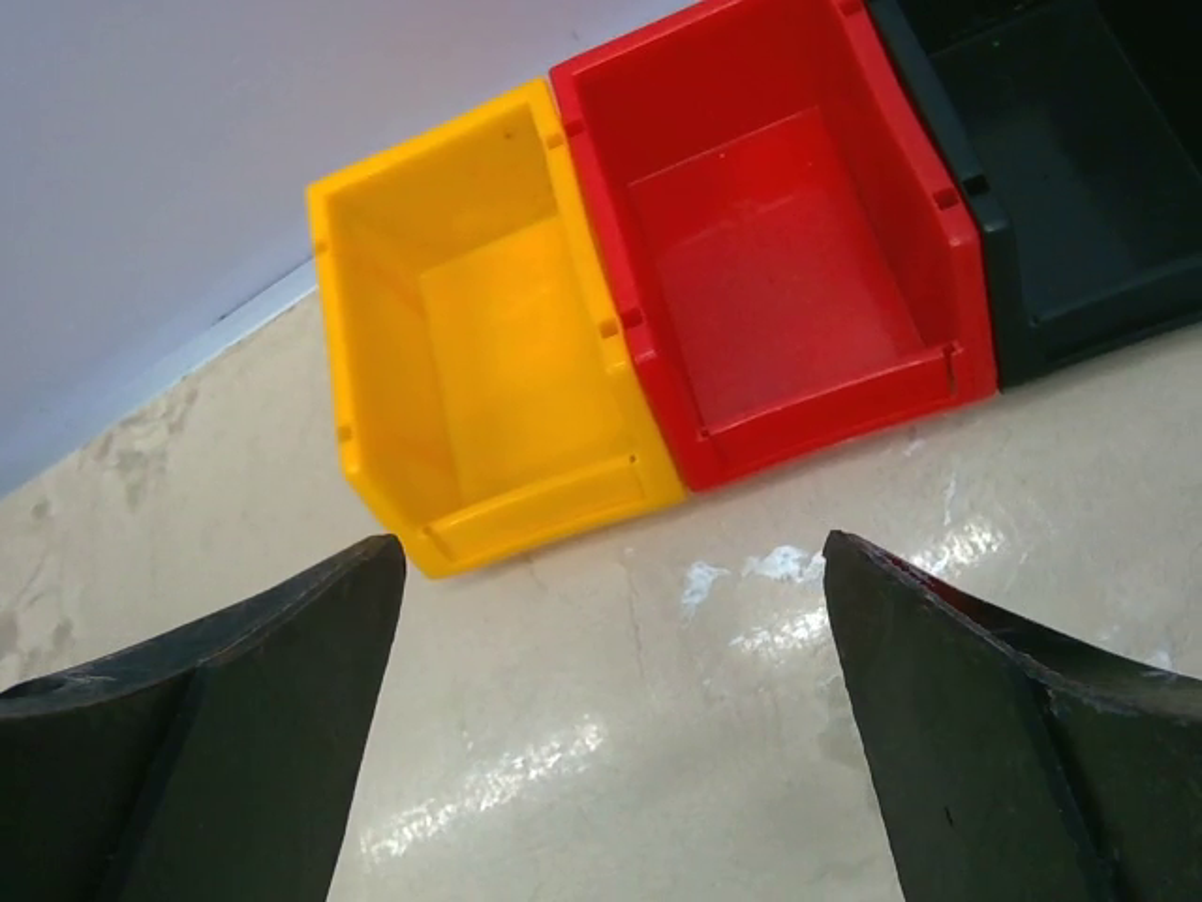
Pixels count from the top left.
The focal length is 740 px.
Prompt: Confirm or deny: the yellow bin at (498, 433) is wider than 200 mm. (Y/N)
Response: N

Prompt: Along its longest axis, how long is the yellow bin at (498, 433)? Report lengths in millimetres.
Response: 183 mm

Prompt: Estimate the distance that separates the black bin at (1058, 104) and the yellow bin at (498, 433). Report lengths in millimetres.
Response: 290 mm

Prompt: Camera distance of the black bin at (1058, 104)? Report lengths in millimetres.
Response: 318 mm

